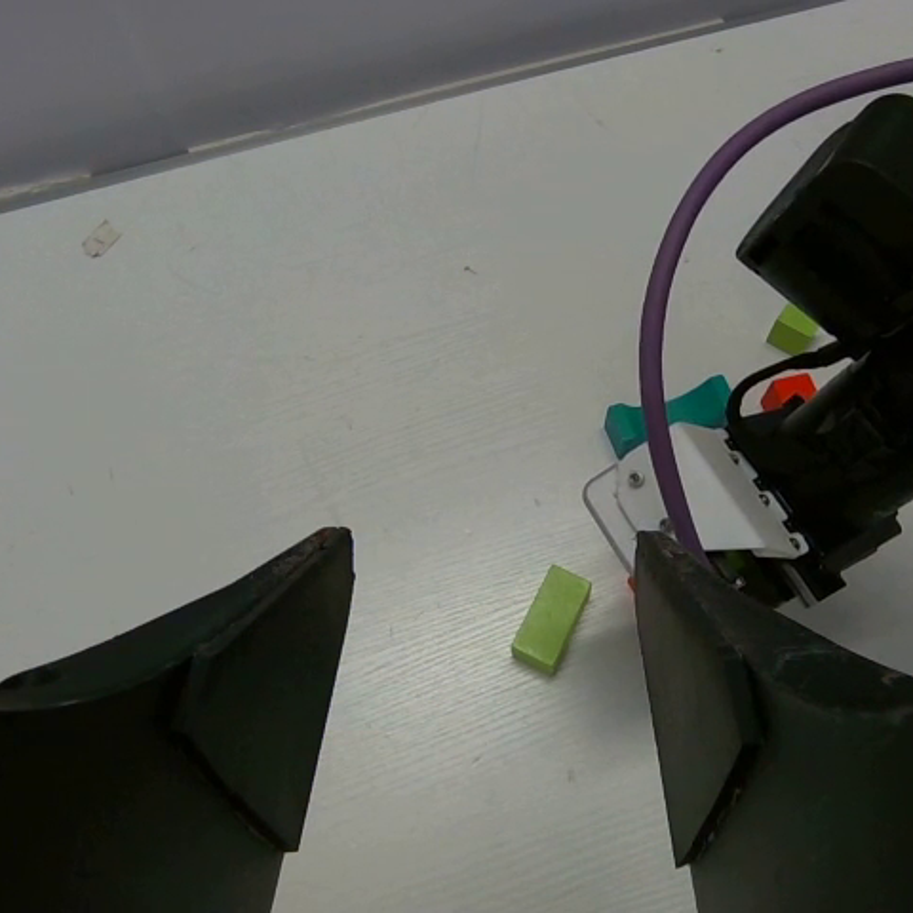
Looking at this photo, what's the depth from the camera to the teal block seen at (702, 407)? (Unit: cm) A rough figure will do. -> It's about 45 centimeters away.
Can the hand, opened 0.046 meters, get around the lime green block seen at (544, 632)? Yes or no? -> yes
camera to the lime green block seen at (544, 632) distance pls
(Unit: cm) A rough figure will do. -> That's 39 centimeters.
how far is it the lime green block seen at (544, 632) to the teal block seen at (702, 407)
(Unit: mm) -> My estimate is 170 millimeters.
